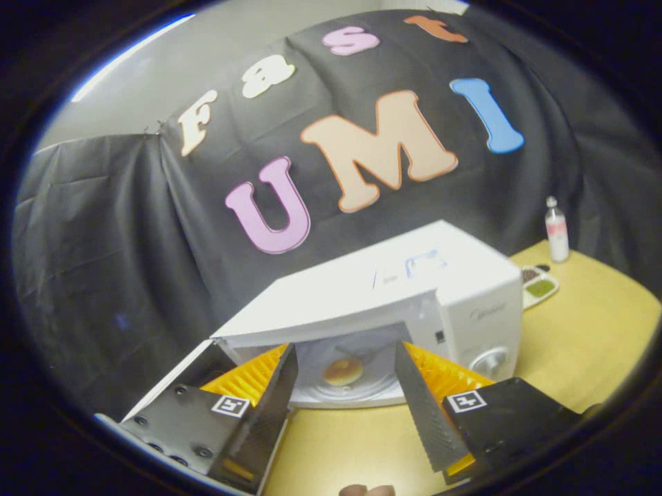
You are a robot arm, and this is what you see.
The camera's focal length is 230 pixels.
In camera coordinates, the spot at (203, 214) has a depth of 70.2 centimetres.
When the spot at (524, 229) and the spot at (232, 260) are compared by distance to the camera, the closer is the spot at (524, 229).
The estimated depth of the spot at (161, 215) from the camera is 70.7 centimetres.
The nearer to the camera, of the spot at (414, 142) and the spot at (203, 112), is the spot at (414, 142).
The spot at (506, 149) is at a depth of 42.5 centimetres.
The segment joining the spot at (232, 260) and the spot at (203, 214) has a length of 22.5 centimetres.
